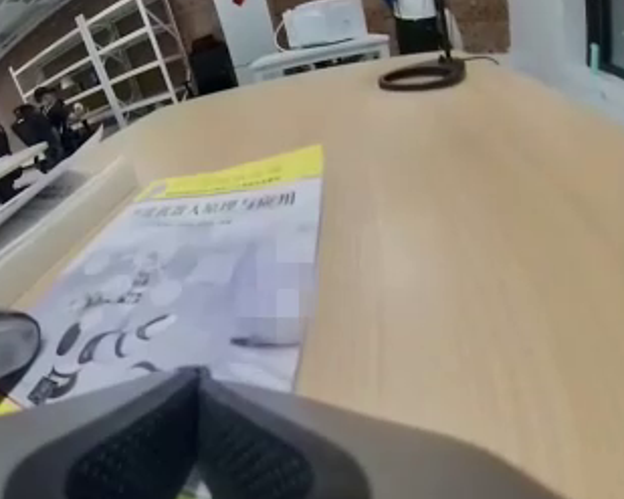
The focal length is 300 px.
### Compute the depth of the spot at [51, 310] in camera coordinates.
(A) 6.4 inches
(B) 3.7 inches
A

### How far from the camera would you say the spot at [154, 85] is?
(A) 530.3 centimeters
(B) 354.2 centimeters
B

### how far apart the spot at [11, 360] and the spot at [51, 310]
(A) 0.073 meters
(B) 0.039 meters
A

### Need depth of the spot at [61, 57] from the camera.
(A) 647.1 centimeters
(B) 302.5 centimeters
B

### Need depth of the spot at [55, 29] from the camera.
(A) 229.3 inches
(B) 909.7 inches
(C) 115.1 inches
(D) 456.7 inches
C

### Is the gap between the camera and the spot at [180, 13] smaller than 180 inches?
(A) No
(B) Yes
B

